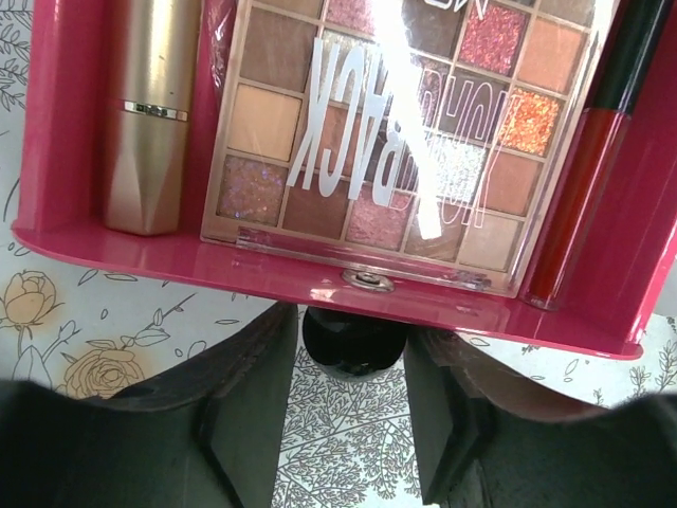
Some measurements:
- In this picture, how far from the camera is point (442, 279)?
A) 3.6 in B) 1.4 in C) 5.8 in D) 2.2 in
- C
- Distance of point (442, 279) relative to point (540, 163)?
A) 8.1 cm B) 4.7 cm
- B
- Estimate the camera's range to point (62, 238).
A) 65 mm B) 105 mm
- B
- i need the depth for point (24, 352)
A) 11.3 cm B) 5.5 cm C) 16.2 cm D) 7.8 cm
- C
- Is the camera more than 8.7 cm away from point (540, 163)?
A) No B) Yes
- B
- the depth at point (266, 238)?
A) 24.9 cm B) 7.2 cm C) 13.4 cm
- C
